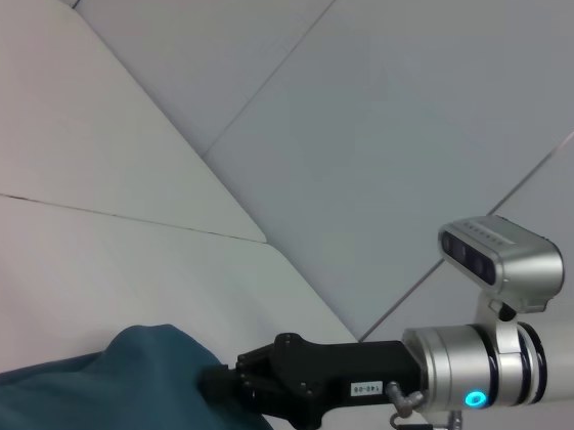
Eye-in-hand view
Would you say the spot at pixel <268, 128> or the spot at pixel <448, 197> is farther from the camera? I'd go with the spot at pixel <268, 128>.
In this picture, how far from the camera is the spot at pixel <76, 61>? Somewhere near 89.3 cm.
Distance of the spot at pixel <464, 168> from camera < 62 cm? No
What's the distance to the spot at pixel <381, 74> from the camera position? The camera is 89.4 cm from the spot at pixel <381, 74>.
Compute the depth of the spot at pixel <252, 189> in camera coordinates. Its depth is about 96.6 cm.
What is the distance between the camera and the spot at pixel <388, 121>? Looks like 88.2 cm.
